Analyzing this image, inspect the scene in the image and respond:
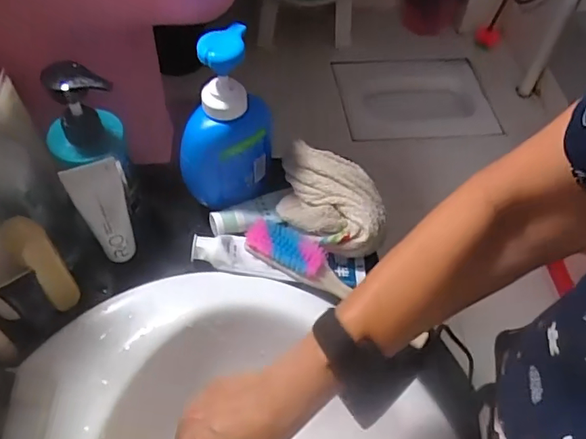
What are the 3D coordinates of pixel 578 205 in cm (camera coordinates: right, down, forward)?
(16.3, -0.8, 29.9)

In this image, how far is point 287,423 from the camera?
1.230 ft

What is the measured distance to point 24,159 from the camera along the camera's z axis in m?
0.49

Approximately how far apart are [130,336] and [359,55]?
1.92m

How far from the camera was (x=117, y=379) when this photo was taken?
517mm

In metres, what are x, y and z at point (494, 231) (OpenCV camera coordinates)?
(0.127, 0.008, 0.329)

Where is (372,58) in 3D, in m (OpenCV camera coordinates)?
(0.340, -0.690, 2.236)

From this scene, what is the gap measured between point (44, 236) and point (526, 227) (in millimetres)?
398

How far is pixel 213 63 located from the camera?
1.583 ft

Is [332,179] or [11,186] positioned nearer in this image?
[11,186]

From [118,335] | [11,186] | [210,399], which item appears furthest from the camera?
[118,335]

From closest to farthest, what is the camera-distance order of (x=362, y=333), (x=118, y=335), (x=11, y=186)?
(x=362, y=333), (x=11, y=186), (x=118, y=335)

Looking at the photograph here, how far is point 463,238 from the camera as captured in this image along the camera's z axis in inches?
13.21

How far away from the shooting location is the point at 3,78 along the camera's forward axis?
50.3 centimetres

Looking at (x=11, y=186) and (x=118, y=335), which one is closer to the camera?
(x=11, y=186)

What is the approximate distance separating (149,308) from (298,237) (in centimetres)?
18.0

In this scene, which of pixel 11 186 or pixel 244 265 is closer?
pixel 11 186

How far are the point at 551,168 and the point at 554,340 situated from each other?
0.321 ft

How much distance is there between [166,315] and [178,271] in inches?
2.28

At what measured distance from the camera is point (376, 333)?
1.180 ft

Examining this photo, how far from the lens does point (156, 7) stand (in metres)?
0.49

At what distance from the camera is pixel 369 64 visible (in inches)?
87.27

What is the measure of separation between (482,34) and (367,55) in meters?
0.60
